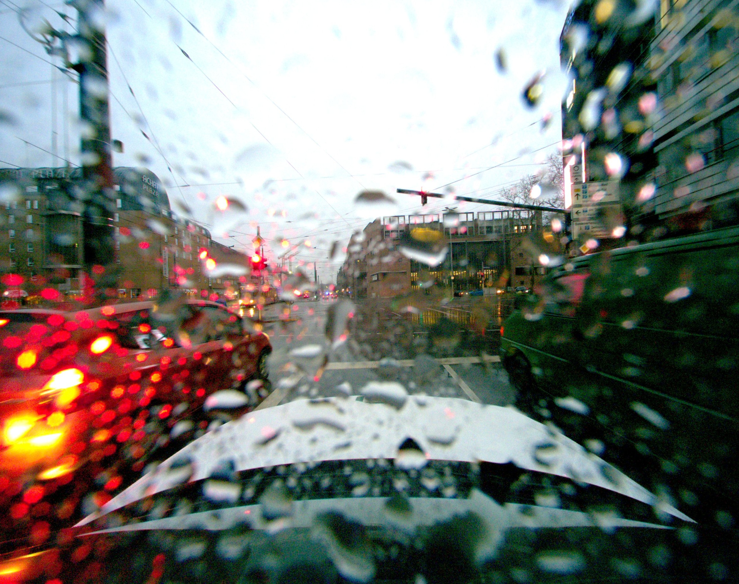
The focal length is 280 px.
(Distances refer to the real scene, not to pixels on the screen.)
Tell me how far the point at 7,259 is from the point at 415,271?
272ft

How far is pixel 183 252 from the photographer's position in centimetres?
7035

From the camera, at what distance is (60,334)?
2536 millimetres

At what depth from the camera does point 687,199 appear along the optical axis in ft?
35.9

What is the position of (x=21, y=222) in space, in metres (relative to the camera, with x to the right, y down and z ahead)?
(-68.69, -12.97, 53.83)

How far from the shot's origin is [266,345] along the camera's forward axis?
4.87 metres

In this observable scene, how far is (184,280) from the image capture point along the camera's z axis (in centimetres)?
5920

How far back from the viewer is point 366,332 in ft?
32.9

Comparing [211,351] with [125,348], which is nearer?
[125,348]

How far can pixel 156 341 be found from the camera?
2.61 metres

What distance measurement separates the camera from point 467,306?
43144mm

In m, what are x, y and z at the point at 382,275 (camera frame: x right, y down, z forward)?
(2.00, -3.75, 70.46)

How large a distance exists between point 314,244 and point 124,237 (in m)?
8.28

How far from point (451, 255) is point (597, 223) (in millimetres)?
29877

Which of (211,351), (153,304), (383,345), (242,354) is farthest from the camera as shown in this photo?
(383,345)

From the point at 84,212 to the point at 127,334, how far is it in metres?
4.31

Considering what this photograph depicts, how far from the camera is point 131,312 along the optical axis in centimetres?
253

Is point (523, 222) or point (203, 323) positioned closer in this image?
point (203, 323)

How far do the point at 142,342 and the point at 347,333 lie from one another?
7.75 m

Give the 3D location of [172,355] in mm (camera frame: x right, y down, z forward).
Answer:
(-2031, 650, 2781)

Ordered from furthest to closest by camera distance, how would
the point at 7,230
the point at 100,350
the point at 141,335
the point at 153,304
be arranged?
the point at 7,230 > the point at 153,304 > the point at 141,335 > the point at 100,350

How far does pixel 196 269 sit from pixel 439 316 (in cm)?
6811

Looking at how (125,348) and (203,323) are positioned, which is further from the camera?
(203,323)
